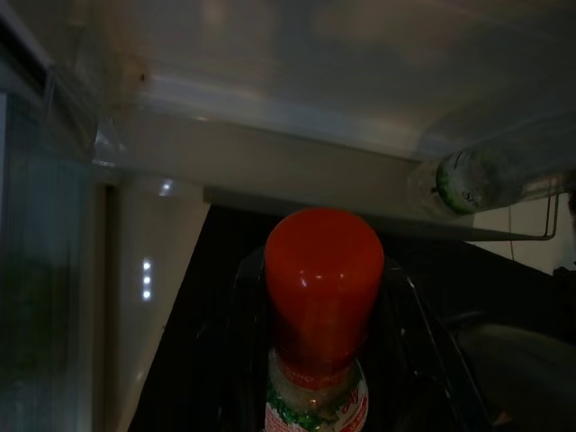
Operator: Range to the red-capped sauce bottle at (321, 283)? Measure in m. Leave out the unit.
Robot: 0.066
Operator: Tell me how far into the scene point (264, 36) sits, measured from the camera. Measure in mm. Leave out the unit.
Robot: 295
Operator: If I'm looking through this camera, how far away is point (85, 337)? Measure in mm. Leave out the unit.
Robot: 530
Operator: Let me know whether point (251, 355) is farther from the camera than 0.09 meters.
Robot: no
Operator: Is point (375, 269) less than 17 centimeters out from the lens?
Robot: yes
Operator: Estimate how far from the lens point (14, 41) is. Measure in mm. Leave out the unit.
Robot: 286
